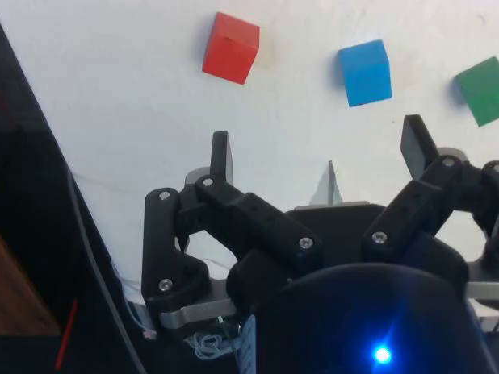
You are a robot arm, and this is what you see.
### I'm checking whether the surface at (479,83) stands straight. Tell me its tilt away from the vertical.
about 9 degrees

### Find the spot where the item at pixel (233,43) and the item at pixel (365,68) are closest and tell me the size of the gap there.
about 3.7 inches

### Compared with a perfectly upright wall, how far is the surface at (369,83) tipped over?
about 88 degrees

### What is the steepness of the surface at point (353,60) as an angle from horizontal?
about 88 degrees

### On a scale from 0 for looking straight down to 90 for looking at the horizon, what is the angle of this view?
about 45 degrees

